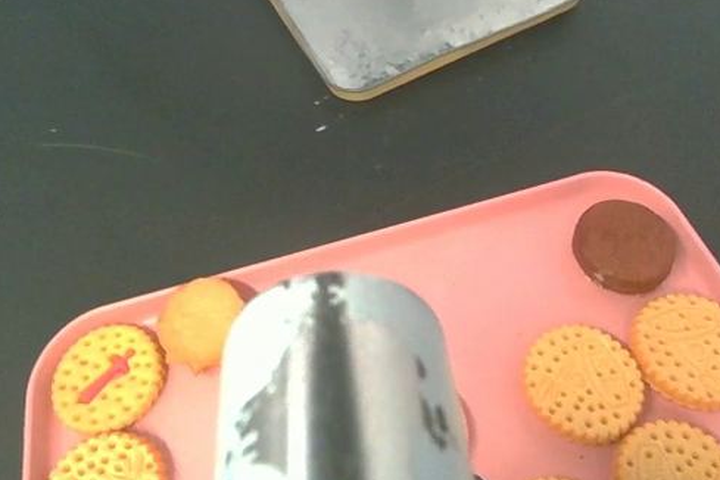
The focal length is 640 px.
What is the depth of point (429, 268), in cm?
30.3
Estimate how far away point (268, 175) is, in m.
0.349
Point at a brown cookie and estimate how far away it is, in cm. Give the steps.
Location: (623, 236)
Edges: (582, 218), (667, 275)
Size in pixels = √((667 - 582)² + (275 - 218)²) = 102 px
Real size ≈ 4.3 cm
Depth = focal length · real size / size in pixels = 640 · 4.3 / 102 = 27.0 cm
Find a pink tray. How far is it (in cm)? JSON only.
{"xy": [479, 258], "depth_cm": 30.4}
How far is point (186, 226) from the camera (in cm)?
33.2
